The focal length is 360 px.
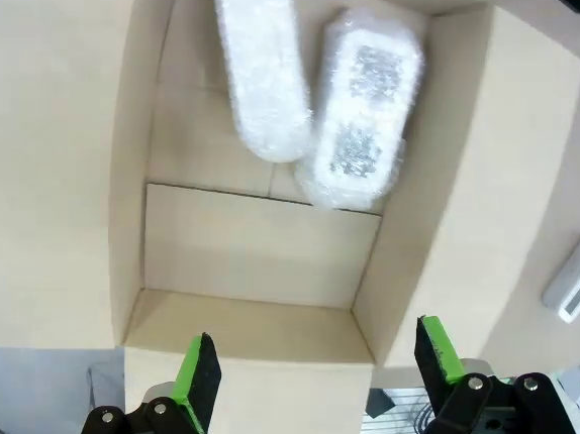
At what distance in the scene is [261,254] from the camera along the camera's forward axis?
390 mm

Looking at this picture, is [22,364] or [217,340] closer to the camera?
[217,340]

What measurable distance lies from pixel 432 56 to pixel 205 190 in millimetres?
262

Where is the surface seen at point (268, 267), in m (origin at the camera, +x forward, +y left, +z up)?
(0.396, 0.024, -0.056)

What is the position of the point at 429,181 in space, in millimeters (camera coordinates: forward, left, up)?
(304, -123, 33)

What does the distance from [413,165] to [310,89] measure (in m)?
0.121

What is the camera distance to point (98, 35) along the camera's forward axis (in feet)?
0.665

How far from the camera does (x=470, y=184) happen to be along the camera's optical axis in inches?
10.72

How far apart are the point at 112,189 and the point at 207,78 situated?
0.460 ft

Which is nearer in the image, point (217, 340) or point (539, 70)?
point (539, 70)

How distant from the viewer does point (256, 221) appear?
376 mm

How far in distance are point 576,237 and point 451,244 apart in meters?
0.303

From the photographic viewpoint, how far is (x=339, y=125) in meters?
0.301

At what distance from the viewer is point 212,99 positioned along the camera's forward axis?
32.8 centimetres

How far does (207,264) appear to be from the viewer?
38.5 cm

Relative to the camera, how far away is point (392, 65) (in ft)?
0.934

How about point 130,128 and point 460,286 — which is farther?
point 460,286
